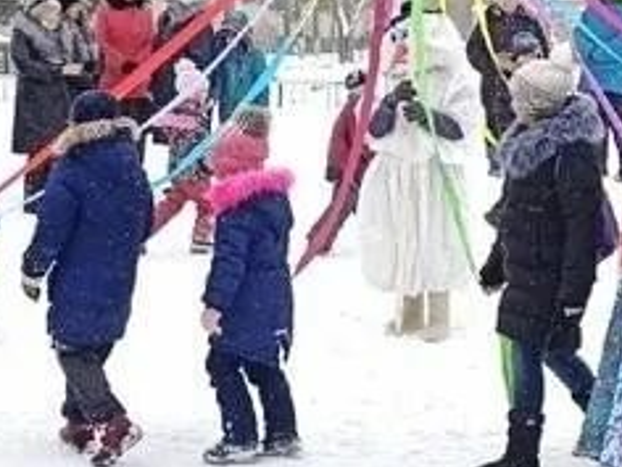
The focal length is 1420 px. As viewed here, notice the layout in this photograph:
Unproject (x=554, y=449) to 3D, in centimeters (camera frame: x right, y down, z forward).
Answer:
(95, 83, 559)

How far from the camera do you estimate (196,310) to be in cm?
808

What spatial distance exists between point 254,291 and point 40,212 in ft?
2.75

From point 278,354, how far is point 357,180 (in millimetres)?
4559

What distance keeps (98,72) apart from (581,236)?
6.10m

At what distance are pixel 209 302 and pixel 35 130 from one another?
5.58 metres

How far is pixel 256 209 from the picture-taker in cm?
530

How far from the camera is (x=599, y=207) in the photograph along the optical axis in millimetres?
5004

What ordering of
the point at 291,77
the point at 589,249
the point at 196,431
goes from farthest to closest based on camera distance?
the point at 291,77
the point at 196,431
the point at 589,249

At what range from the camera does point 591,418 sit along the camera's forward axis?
16.7 feet

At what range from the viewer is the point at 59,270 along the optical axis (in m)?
5.34

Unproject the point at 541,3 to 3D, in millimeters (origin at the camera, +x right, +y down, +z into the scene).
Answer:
(1290, -1282, 7858)

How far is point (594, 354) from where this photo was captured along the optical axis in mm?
7252

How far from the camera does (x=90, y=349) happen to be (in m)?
5.34

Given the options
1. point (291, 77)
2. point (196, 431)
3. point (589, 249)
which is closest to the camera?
point (589, 249)

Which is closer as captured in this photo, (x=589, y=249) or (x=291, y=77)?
(x=589, y=249)

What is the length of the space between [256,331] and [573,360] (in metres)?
1.18

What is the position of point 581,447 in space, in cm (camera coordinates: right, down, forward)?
(97, 76, 515)

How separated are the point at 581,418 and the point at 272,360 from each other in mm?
1469

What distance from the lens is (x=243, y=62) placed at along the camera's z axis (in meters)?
10.8

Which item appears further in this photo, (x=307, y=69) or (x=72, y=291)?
(x=307, y=69)

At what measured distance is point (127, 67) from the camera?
10.0m
